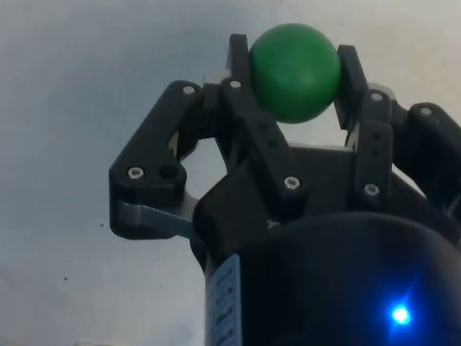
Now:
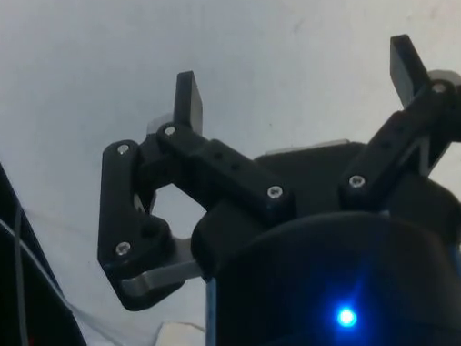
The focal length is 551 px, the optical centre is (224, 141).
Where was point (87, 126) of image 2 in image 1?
[21, 53]
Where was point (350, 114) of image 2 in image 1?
[395, 79]
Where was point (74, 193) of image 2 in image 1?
out of view
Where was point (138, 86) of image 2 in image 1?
out of view
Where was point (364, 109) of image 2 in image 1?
[415, 75]
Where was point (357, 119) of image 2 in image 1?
[402, 88]
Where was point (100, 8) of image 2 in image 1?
out of view
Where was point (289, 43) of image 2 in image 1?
out of view
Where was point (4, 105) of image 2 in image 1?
out of view
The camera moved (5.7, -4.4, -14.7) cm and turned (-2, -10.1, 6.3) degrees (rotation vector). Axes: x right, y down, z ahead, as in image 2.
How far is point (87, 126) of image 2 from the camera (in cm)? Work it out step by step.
Same point in image 1: (21, 53)
Lens distortion: small
Corrected for the turn = (21, 53) rotated by (2, 10.1, -6.3) degrees = (116, 55)
Parallax in y = 55 − 126 = -71 px
Pixels from centre = 55 − 141 = -86 px
Depth = (focal length × move down − pixels from centre × move ahead) ÷ parallax = (551 × (-4.4) − (-86) × (-14.7)) ÷ (-71) = (-2424.4 − 1264.2) ÷ (-71) = -3688.6 ÷ (-71) = 52.0 cm
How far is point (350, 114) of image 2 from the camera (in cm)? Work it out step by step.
Same point in image 1: (395, 79)
Lens distortion: small
Corrected for the turn = (395, 79) rotated by (2, 10.1, -6.3) degrees = (500, 29)
Parallax in x = 500 − 350 = 150 px
Pixels from centre = 500 − 224 = 276 px
Depth = (focal length × move right − pixels from centre × move ahead) ÷ parallax = (551 × 5.7 − 276 × (-14.7)) ÷ 150 = (3140.7 − (-4057.2)) ÷ 150 = 7197.9 ÷ 150 = 48.0 cm
